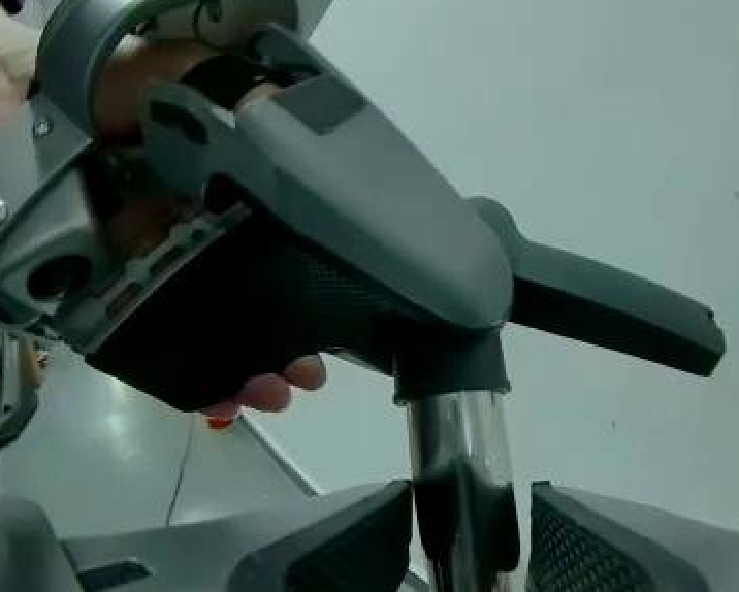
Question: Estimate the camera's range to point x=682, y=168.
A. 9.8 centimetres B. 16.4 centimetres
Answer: B

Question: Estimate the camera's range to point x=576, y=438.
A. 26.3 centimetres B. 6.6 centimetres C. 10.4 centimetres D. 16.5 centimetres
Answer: A

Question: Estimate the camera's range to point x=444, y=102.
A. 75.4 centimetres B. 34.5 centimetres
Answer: B

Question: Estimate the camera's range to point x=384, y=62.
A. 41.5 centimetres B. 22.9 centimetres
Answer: A

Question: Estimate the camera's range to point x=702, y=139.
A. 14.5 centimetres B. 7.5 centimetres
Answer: A

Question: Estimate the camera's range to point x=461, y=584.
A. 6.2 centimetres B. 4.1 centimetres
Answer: A

